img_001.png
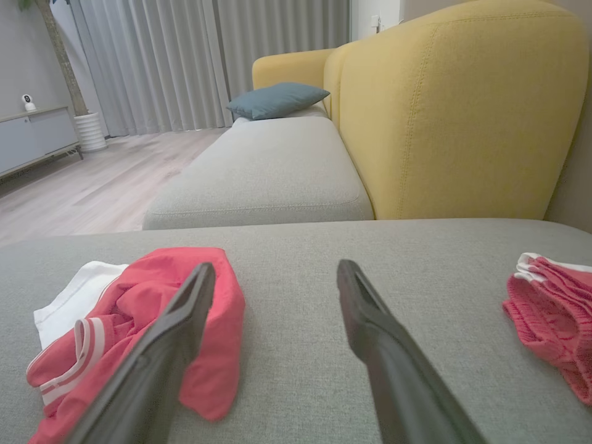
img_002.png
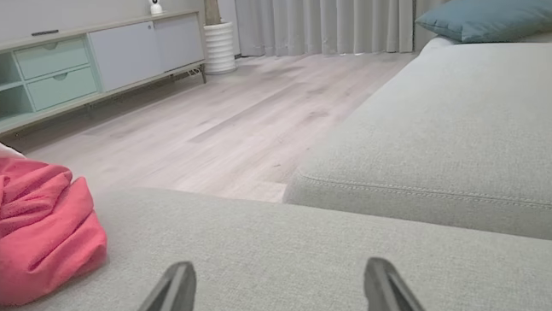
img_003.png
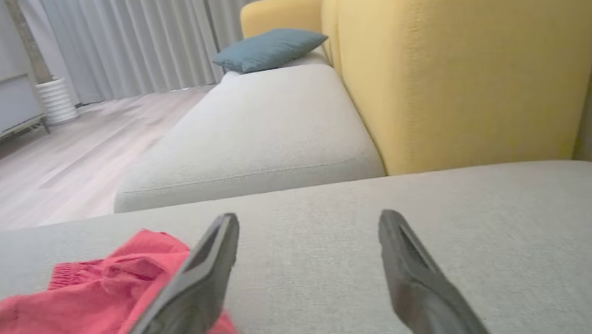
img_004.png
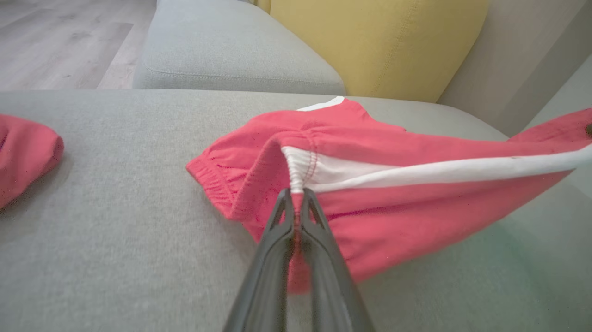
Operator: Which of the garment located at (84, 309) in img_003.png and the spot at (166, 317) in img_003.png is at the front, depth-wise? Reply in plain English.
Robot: Of the garment located at (84, 309) in img_003.png and the spot at (166, 317) in img_003.png, the shallower in depth is the spot at (166, 317) in img_003.png.
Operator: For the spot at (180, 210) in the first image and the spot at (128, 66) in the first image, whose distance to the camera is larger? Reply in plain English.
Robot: Of the spot at (180, 210) in the first image and the spot at (128, 66) in the first image, the more remote from the camera is the spot at (128, 66) in the first image.
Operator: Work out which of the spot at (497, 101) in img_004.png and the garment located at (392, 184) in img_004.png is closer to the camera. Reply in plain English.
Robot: Between the spot at (497, 101) in img_004.png and the garment located at (392, 184) in img_004.png, the lens is nearest to the garment located at (392, 184) in img_004.png.
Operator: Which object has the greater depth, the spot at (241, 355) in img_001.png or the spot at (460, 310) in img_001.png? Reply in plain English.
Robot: Of the pair the spot at (241, 355) in img_001.png and the spot at (460, 310) in img_001.png, the one farther out is the spot at (460, 310) in img_001.png.
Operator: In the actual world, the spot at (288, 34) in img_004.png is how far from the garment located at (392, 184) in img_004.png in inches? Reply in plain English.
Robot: The Euclidean distance from the spot at (288, 34) in img_004.png to the garment located at (392, 184) in img_004.png measures 39.3in.
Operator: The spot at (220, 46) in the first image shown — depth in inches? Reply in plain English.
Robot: The spot at (220, 46) in the first image shown appears at a camera distance of 136.1in.
